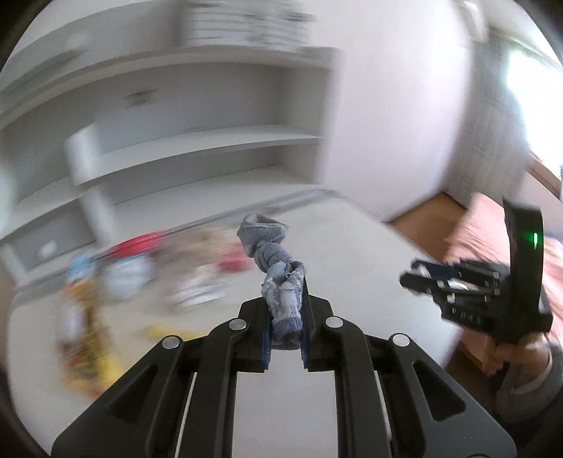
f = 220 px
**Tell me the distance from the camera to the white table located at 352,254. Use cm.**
34.1 centimetres

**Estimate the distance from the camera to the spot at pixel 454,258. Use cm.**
70.3 centimetres

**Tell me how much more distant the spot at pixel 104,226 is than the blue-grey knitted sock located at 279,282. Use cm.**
19.8 centimetres

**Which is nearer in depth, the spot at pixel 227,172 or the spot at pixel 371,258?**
the spot at pixel 371,258

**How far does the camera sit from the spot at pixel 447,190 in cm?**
225.8 centimetres

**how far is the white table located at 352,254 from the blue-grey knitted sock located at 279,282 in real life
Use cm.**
26.4 centimetres

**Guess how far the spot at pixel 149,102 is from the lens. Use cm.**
31.2 centimetres

